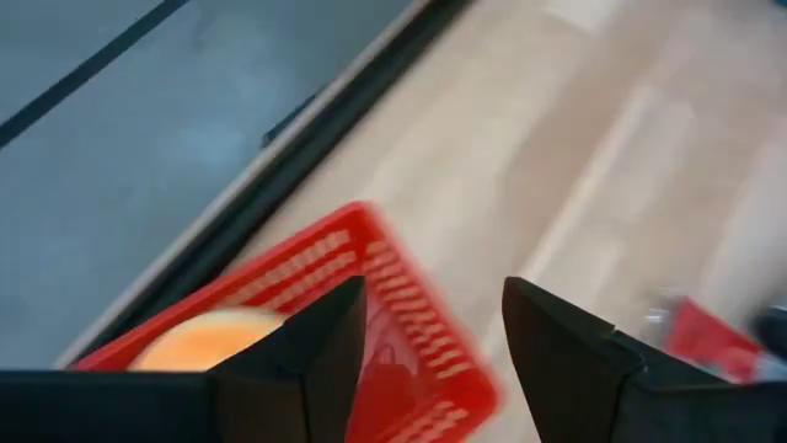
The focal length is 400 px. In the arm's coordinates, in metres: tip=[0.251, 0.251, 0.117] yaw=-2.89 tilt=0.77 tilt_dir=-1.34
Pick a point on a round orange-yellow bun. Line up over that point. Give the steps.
Round orange-yellow bun: pixel (204, 339)
Where the gripper would land: (412, 348)
Offset right in the image ≈ -0.090 m
Offset up in the image ≈ -0.003 m
Image right, in the arm's axes = (cos(yaw), sin(yaw)) = (cos(-2.89), sin(-2.89)) = (-0.969, -0.249)
Image up, in the arm's axes = (-sin(yaw), cos(yaw)) = (0.249, -0.969)
Move = offset right · image right + offset up · image up = -0.090 · (-0.969, -0.249) + (-0.003) · (0.249, -0.969) = (0.086, 0.025) m
Target = tip + move = (0.251, 0.251) + (0.086, 0.025) = (0.337, 0.276) m
Length of the move = √(0.086² + 0.025²) = 0.090 m
Lined up before the move (within 0.02 m)? 0.090 ≥ 0.02, so no
